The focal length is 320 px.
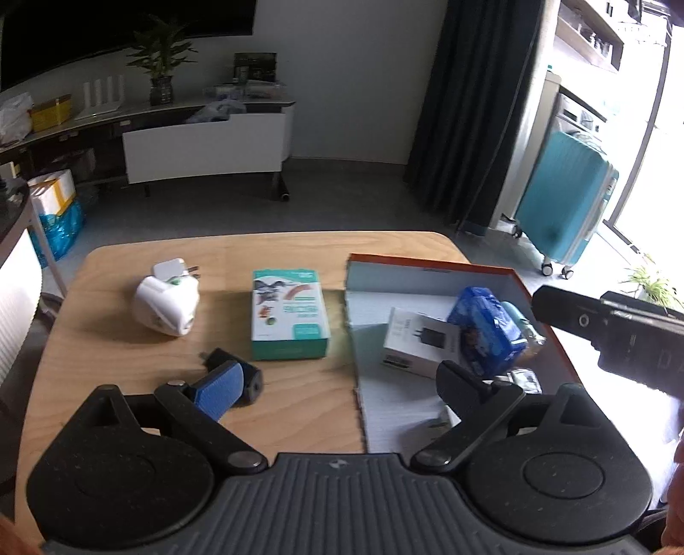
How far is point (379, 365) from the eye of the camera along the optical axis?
29.3 cm

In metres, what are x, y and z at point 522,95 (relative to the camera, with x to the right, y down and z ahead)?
(0.688, -0.761, 0.901)

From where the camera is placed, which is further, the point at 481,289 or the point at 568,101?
the point at 568,101

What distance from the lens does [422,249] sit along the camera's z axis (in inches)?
18.52

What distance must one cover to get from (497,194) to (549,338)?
106.4 cm

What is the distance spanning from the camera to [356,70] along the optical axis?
1231mm

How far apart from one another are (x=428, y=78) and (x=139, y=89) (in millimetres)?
1367

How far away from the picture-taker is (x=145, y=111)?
86.9 cm

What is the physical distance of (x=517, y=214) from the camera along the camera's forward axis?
4.693 feet

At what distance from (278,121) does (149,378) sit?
3.203ft

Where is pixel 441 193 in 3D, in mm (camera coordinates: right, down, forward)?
(439, -448, 1313)

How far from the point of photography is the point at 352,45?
3.723 feet

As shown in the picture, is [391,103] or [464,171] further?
[391,103]

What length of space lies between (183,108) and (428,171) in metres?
1.072

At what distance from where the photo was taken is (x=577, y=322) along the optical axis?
113 millimetres

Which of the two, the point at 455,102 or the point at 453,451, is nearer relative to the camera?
the point at 453,451

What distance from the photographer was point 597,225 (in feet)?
3.392

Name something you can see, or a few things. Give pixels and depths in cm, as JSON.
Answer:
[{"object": "teal carton", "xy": [291, 316], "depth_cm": 29.0}, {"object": "small black charger", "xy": [252, 383], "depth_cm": 23.4}, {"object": "white charger carton", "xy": [411, 342], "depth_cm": 28.8}, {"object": "blue packet", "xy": [487, 329], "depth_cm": 28.3}, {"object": "wooden table", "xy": [128, 265], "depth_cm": 35.1}, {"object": "white plug adapter", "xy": [169, 305], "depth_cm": 26.1}]
